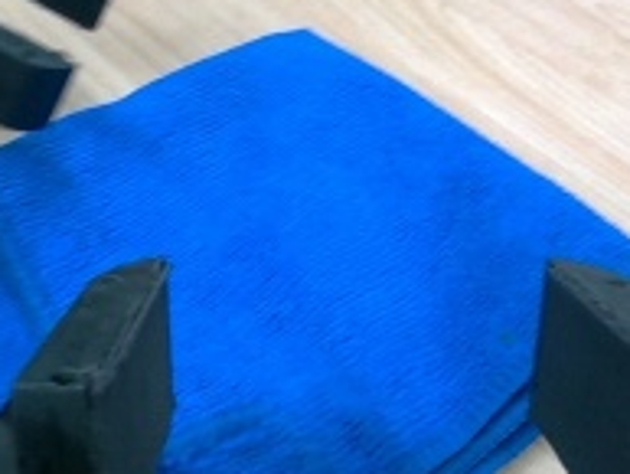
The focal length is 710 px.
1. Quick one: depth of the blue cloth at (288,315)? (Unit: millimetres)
171 millimetres
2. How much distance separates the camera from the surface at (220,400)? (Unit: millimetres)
152 millimetres
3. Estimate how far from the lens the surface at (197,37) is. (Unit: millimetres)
281 millimetres
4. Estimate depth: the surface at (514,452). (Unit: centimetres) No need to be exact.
16 centimetres
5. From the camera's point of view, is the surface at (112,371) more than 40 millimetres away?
yes
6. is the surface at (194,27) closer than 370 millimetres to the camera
yes
